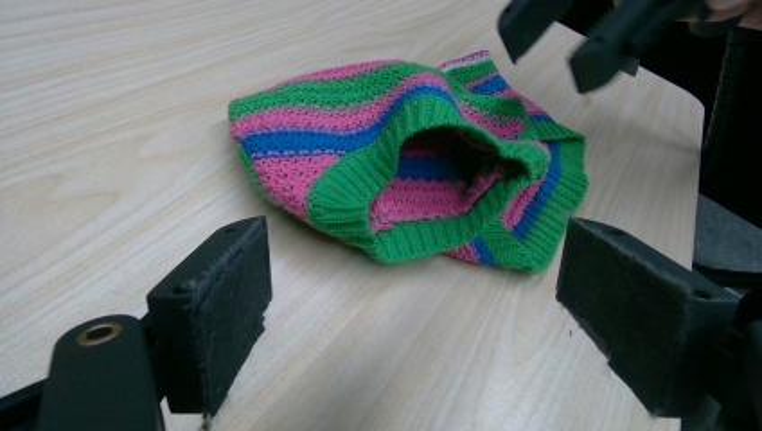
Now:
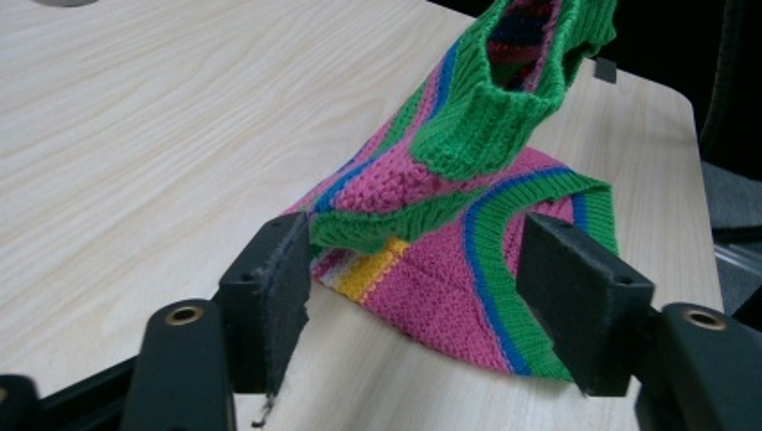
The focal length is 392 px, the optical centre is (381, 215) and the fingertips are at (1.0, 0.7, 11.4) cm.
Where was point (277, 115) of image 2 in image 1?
[315, 33]
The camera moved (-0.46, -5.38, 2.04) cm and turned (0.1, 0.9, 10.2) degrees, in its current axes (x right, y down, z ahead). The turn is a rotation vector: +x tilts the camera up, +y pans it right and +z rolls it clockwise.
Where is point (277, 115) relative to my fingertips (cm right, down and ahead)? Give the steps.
Same point in image 1: (315, 33)
Lens distortion: small
Corrected for the turn = (315, 33) rotated by (-0.1, -0.9, -10.2) degrees = (277, 48)
Shift in y = 48 - 115 = -67 px
Pixels from centre = 48 - 215 = -167 px
Depth = (focal length * move down - pixels from centre * move ahead) / shift = (392 * (-5.38) - (-167) * 2.04) / (-67) = (-2108.96 - (-340.68)) / (-67) = -1768.28 / (-67) = 26.4 cm
Right of the camera = (x - centre x) * depth / focal length = (277 - 381) * 26.4 / 392 = -7.0 cm
Down from the camera = (y - centre y) * depth / focal length = (115 - 215) * 26.4 / 392 = -6.7 cm
Offset = (right, down, depth) - fingertips = (-7.0, -6.7, 26.4) - (1.0, 0.7, 11.4) = (-8.0, -7.4, 15.0) cm
Would closing now pinch that exact spot? no
